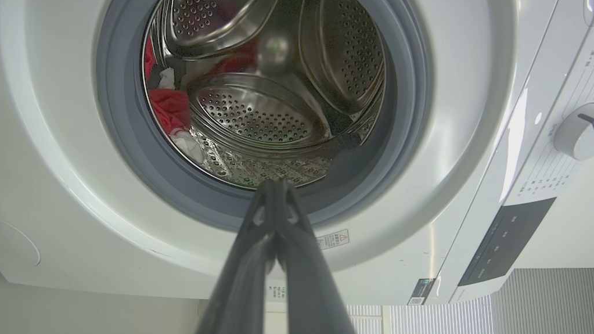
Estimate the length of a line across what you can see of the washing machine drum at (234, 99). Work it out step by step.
Physical span ≈ 33.9 cm
Opposite edges: (99, 99), (427, 99)
Span in pixels = 427 - 99 = 328 px
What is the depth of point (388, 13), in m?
0.243
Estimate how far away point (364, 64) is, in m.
0.622
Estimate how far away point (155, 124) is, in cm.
39.7
